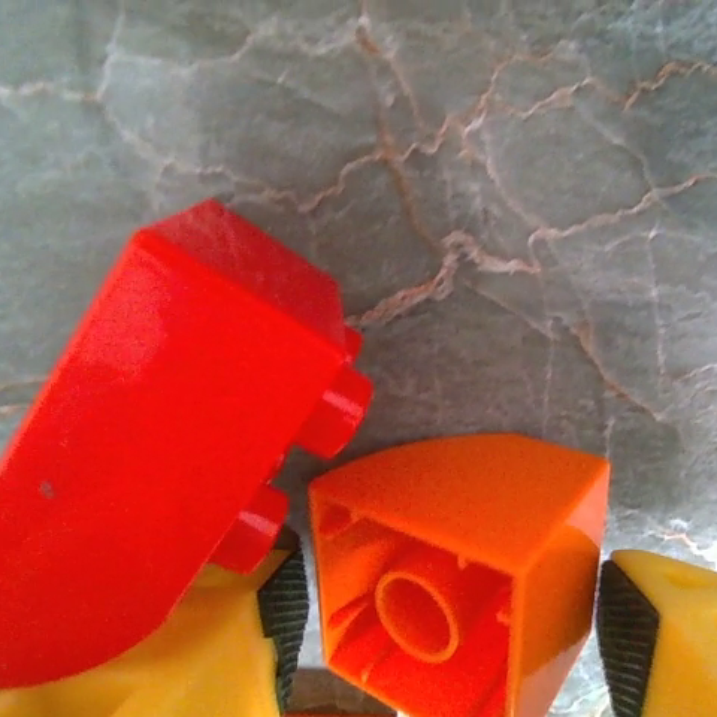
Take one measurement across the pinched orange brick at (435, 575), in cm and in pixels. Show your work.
Actual size: about 3.9 cm
Opposite edges: (317, 575), (596, 575)
Size in the image = 596 - 317 = 279 px
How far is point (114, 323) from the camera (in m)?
0.05
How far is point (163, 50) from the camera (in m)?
0.07
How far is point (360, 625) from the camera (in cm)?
8.6
